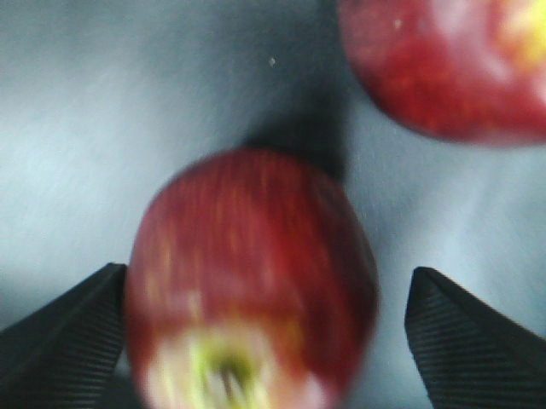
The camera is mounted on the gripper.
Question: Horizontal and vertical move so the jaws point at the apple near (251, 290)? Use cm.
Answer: Left 0.5 centimetres, then up 1.9 centimetres

